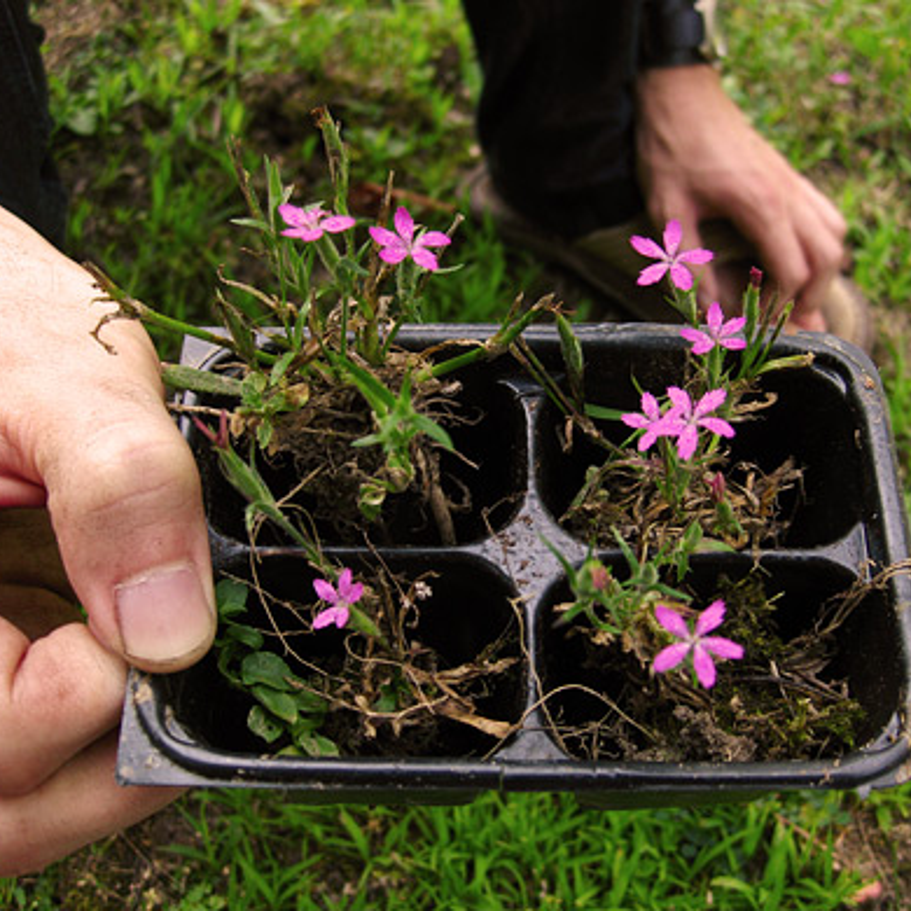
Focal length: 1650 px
What is the maximum extent of the black plastic seedling tray?
A. 21.4cm B. 12.8cm
Answer:
B.
Please tell me the depth of the black plastic seedling tray as seen from the camera.
A. 26.4cm B. 16.1cm
Answer:
A.
